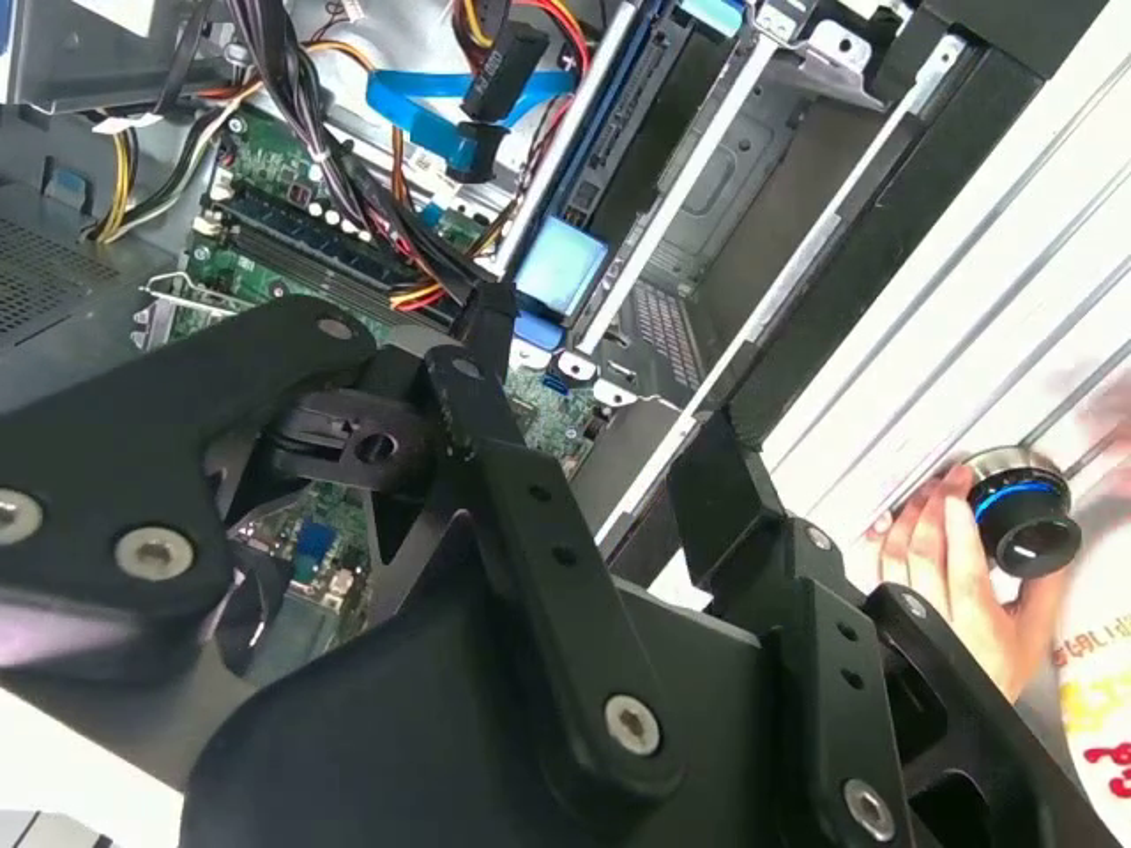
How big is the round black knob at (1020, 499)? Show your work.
Real span: about 7.4 cm
Edge pixels: (1004, 450), (1044, 573)
Apparent span = sqrt((1044 - 1004)^2 + (573 - 450)^2) = 129 px
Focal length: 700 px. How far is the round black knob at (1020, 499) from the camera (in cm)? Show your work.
Distance from the camera = focal length * real span / apparent span = 700 * 7.4 / 129 = 40.2 cm
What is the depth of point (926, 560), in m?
0.41
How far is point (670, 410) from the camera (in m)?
0.26
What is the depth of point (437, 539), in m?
0.09
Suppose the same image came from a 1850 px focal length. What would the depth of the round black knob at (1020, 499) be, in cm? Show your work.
Distance from the camera = focal length * real span / apparent span = 1850 * 7.4 / 129 = 106.1 cm
